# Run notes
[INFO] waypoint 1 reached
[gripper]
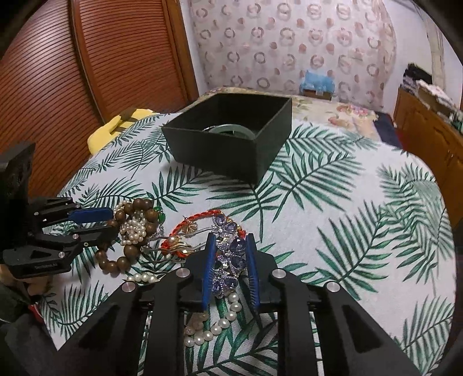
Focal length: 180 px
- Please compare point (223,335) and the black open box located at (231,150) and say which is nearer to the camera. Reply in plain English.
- Point (223,335) is in front.
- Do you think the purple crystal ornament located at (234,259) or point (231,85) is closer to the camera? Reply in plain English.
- The purple crystal ornament located at (234,259) is nearer the lens.
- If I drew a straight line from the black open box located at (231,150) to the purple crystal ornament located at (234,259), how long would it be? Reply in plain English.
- About 9.9 centimeters.
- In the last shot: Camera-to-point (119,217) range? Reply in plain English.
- I'd say 16.9 centimeters.
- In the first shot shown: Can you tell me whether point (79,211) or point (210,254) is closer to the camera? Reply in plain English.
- Point (210,254) is nearer the lens.
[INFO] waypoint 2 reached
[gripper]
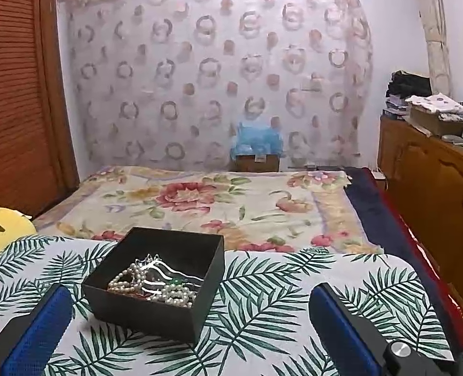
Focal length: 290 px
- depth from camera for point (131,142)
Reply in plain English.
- Roughly 222.8 centimeters.
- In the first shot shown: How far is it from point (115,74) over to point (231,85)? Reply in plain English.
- That's roughly 159.2 centimeters.
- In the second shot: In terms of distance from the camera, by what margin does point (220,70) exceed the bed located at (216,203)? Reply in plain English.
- Close to 79.3 centimeters.
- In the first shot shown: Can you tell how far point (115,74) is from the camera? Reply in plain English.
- About 64.5 centimeters.
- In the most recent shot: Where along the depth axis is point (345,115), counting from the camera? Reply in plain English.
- It's 203.4 centimeters away.
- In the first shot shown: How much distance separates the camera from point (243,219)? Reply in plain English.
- 16.2 centimeters.
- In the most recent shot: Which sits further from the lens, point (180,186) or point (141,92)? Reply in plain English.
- My answer is point (141,92).
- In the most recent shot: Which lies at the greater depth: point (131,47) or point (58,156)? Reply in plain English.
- point (131,47)
